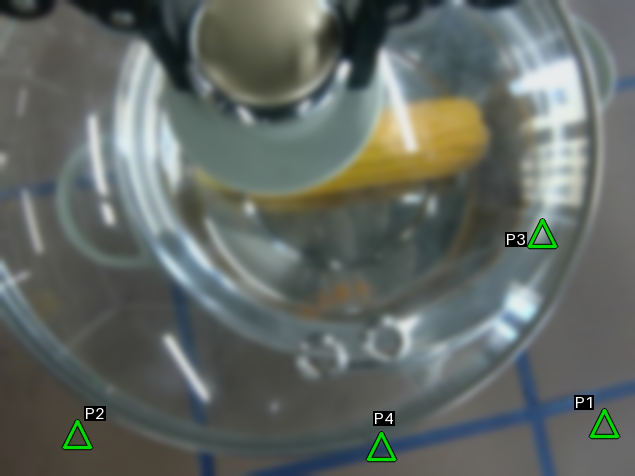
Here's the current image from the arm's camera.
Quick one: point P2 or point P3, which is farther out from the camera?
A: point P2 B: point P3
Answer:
A
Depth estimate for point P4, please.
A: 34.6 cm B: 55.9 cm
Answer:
A
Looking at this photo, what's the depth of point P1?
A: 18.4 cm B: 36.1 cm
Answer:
B
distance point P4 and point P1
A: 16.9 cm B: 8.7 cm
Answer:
A
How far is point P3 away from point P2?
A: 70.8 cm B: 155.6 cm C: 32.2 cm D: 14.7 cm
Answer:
C
